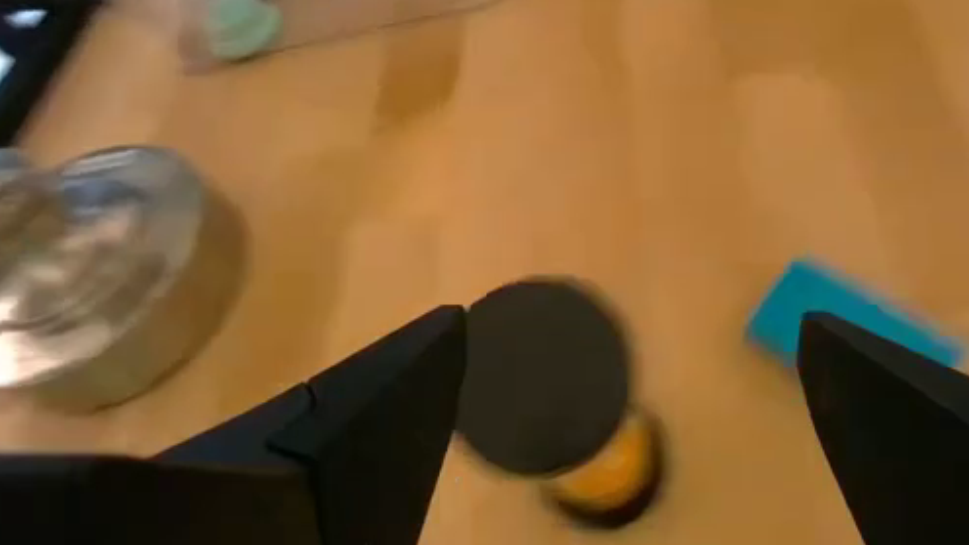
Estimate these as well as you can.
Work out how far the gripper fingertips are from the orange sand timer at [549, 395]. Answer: 0.035 metres
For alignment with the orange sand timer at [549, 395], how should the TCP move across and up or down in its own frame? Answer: left: 0.015 metres, then down: 0.025 metres
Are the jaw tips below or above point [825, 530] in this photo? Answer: above
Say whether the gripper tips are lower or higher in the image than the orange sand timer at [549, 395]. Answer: higher
